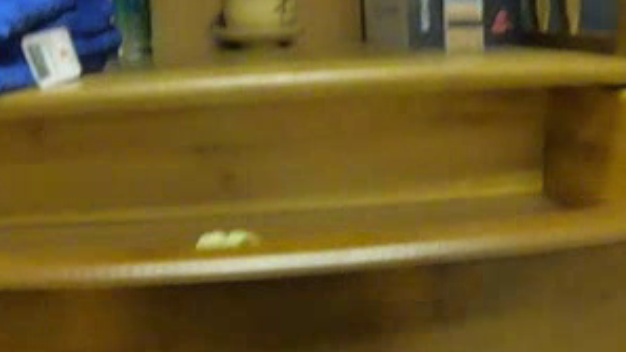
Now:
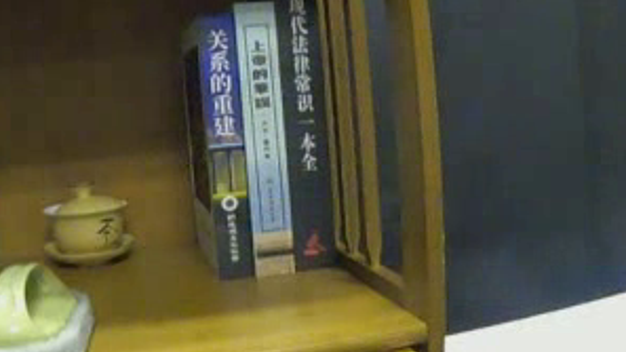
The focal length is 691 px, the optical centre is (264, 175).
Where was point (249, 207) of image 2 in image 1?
out of view
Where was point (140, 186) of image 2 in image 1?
out of view
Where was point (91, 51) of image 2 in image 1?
out of view
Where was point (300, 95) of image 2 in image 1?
out of view
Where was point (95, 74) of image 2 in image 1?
out of view
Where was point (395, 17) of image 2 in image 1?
out of view
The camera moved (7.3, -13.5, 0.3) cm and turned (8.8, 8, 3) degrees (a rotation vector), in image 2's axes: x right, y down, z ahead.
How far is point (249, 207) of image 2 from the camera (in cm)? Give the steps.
Same point in image 1: out of view, so can't triangulate
Estimated depth ≈ 58.3 cm
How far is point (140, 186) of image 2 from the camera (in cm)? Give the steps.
Same point in image 1: out of view, so can't triangulate
Estimated depth ≈ 74.8 cm
